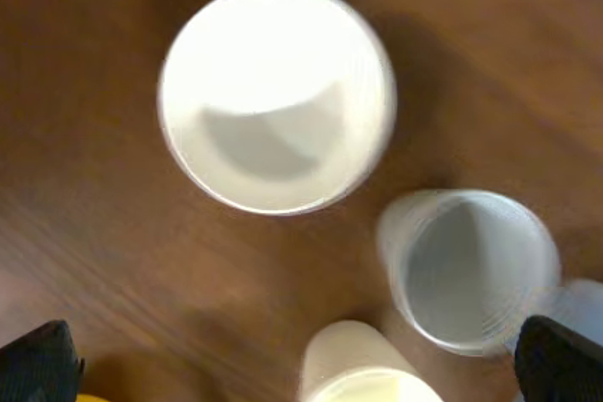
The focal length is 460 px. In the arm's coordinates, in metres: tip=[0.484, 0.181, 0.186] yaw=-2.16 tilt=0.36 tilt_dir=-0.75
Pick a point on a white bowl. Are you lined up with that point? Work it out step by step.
White bowl: at (277, 85)
Spot straight below the gripper: (283, 216)
Gap right in the picture ≈ -0.003 m
Gap up in the picture ≈ 0.071 m
Picture right, in the arm's axes = (cos(yaw), sin(yaw)) = (cos(-2.16), sin(-2.16)) = (-0.556, -0.831)
Picture up, in the arm's axes = (-sin(yaw), cos(yaw)) = (0.831, -0.556)
Move = gap right × picture right + gap up × picture up = -0.003 × (-0.556, -0.831) + 0.071 × (0.831, -0.556) = (0.061, -0.037) m
Goal = tip + move = (0.484, 0.181) + (0.061, -0.037) = (0.545, 0.144) m
Length of the move = √(0.061² + (-0.037)²) = 0.071 m
Lined up (within 0.02 m)? 0.071 ≥ 0.02, so no
